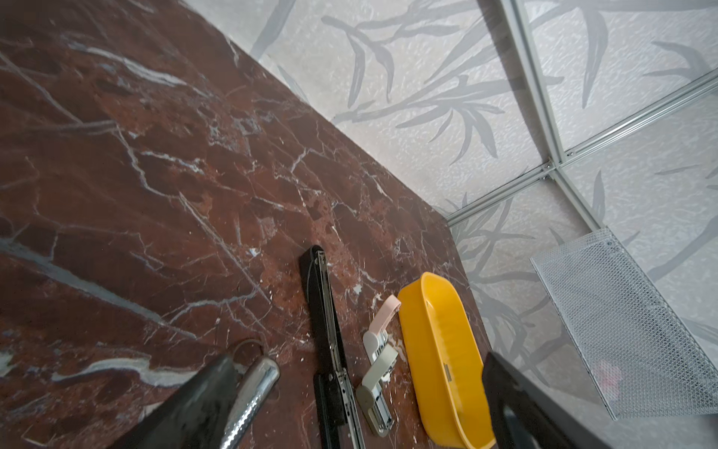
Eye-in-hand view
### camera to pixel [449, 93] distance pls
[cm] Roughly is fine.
60

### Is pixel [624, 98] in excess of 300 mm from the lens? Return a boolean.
true

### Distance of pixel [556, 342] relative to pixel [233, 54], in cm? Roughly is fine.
97

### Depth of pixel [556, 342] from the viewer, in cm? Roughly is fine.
68

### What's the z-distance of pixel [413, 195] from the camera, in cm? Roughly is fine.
79

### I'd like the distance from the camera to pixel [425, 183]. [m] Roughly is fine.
0.84

